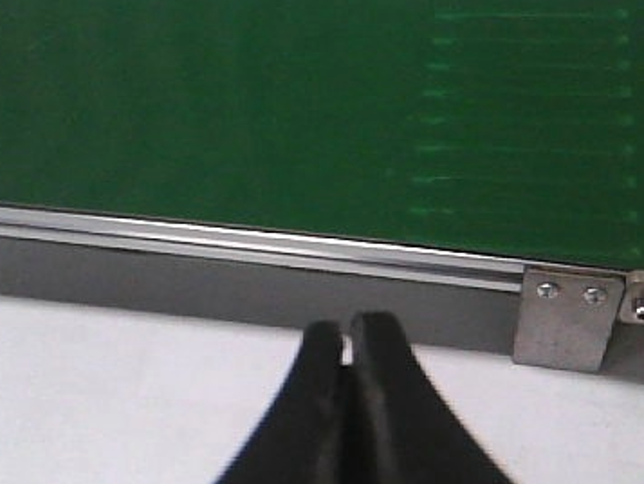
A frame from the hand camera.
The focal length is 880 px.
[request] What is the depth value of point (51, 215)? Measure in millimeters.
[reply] Roughly 335 millimeters from the viewpoint.
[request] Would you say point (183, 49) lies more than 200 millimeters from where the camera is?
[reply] Yes.
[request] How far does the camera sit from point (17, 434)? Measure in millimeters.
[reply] Close to 356 millimeters.
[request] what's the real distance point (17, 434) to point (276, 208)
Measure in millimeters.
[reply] They're about 136 millimeters apart.
